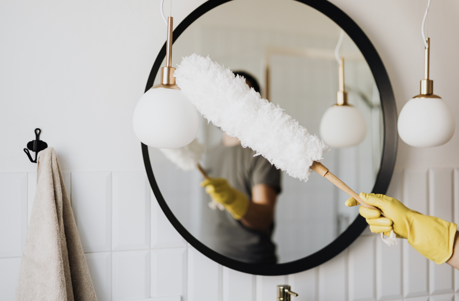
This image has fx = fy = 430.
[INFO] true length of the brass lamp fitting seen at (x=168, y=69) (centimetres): 15
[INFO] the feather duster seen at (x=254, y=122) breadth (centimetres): 10
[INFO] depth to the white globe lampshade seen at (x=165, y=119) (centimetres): 84
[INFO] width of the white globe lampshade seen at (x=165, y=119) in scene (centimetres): 13
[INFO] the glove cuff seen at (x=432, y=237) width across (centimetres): 10
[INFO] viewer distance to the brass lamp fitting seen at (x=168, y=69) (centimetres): 88
